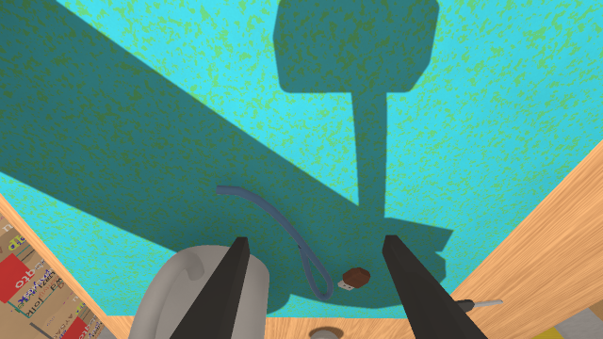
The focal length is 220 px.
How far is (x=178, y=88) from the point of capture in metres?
0.100

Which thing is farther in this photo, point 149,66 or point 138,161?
point 138,161

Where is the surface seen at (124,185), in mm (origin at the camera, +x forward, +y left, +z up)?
(130, 107, -10)

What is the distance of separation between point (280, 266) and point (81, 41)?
0.179m

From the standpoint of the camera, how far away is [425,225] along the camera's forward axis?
16.0cm

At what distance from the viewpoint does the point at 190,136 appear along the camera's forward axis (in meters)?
0.114

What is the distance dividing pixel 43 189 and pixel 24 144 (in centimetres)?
3.2

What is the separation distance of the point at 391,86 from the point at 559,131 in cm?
10.3

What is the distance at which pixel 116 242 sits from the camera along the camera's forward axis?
159 millimetres

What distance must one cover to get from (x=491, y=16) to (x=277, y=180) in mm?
124

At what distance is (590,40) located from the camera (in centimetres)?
9.5

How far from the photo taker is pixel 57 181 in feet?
0.415

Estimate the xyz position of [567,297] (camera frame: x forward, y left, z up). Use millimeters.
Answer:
(236, -292, -140)

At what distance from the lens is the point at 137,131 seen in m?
0.111

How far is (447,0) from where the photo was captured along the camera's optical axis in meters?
0.085

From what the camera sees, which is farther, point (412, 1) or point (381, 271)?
point (381, 271)

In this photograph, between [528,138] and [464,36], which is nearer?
[464,36]
